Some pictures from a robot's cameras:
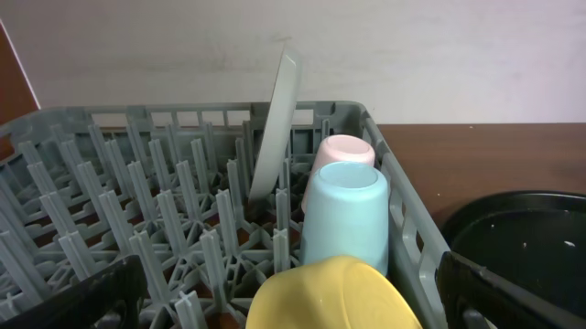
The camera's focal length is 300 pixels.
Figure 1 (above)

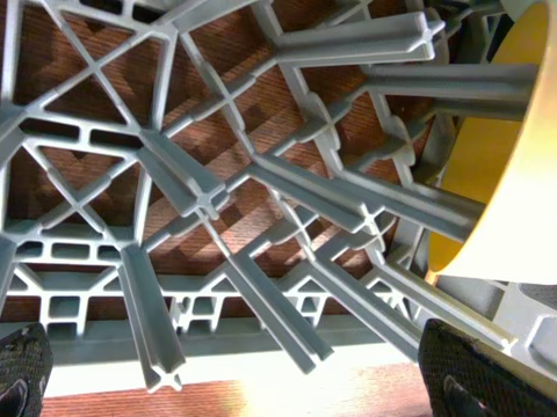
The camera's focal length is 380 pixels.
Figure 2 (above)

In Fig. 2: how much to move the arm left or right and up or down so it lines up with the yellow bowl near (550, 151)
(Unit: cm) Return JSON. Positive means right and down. {"right_cm": 9.7, "down_cm": -3.8}
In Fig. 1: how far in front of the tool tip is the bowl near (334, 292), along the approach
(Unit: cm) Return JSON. {"value_cm": 3.1}
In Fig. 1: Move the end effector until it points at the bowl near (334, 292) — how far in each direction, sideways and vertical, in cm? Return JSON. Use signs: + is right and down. {"right_cm": 2.1, "down_cm": 4.6}
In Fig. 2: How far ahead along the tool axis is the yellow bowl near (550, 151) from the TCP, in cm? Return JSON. {"value_cm": 4.1}
